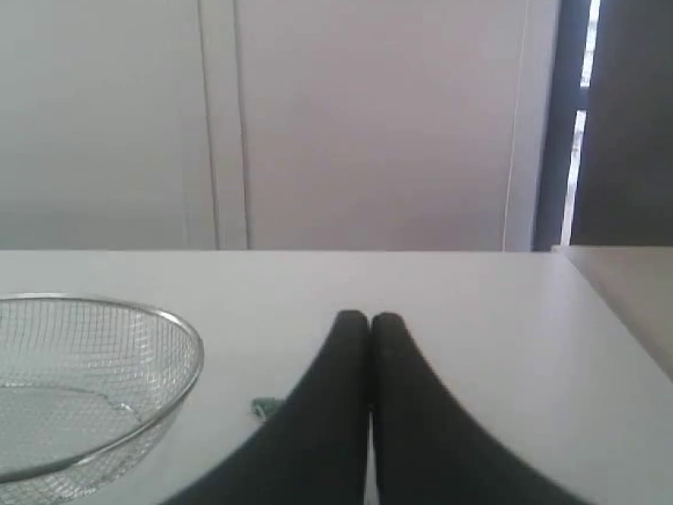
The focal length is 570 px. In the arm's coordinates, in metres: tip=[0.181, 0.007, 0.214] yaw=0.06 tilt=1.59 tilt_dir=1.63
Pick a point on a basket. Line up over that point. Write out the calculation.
Basket: pixel (97, 374)
Where the gripper would land: below the picture
Offset right in the picture ≈ -0.219 m
Offset up in the picture ≈ 0.301 m
Picture right, in the arm's axes = (cos(yaw), sin(yaw)) = (cos(0.06), sin(0.06)) = (0.998, 0.060)
Picture up, in the arm's axes = (-sin(yaw), cos(yaw)) = (-0.060, 0.998)
Move = offset right × picture right + offset up × picture up = -0.219 × (0.998, 0.060) + 0.301 × (-0.060, 0.998) = (-0.237, 0.287) m
New position = tip + move = (0.181, 0.007) + (-0.237, 0.287) = (-0.056, 0.294) m
Distance to move = √((-0.237)² + 0.287²) = 0.372 m
Lined up to begin with (within 0.02 m)? 0.372 ≥ 0.02, so no
